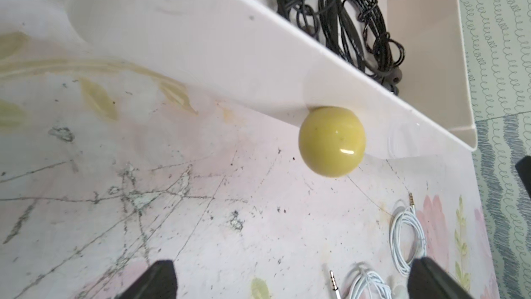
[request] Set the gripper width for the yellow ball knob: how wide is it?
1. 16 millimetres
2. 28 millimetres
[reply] 2
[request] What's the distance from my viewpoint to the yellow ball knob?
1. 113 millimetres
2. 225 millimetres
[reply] 1
